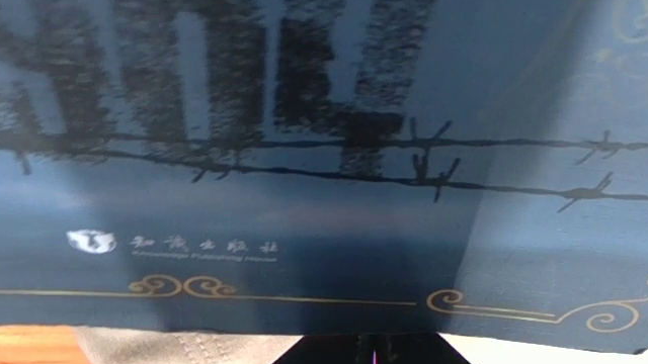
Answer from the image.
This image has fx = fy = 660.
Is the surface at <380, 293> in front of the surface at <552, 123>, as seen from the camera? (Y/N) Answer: N
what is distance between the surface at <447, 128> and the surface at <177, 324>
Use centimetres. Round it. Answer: Around 5 cm
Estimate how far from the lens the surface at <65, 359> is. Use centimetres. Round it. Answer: Around 19 cm
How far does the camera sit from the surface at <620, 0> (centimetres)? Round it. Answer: Around 5 cm
